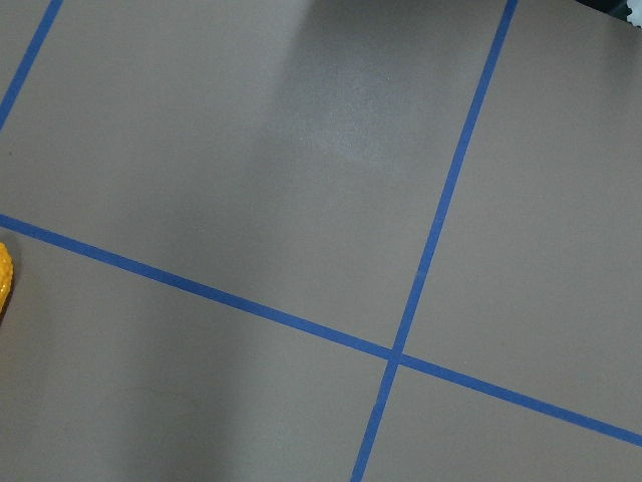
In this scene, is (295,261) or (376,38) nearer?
(295,261)

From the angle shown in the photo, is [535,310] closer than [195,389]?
No

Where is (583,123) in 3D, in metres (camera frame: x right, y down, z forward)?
(0.262, -0.116, 0.462)

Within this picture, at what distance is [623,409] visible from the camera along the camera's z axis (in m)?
0.44

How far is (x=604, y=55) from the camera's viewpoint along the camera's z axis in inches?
18.61

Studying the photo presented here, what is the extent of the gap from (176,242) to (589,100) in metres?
0.43

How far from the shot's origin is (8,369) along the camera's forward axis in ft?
1.26

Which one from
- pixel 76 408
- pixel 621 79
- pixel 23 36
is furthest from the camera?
pixel 621 79

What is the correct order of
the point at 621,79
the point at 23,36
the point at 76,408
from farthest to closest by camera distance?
the point at 621,79 > the point at 23,36 > the point at 76,408

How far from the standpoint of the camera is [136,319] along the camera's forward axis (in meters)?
0.40

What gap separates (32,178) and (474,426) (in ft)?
1.48

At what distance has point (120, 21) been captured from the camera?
42.5 centimetres

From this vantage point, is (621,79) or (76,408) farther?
(621,79)

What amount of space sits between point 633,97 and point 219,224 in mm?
435

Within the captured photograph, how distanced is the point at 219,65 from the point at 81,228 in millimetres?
192

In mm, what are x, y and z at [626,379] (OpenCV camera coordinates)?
(291, 133, 440)

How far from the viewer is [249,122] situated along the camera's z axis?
428 mm

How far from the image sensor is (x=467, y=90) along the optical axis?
1.487 feet

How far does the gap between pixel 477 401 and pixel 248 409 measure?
0.21 m

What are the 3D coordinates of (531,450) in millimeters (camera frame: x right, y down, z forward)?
(193, 194, 424)

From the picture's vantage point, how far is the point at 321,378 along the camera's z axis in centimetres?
41.1

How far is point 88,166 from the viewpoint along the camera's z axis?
409 millimetres
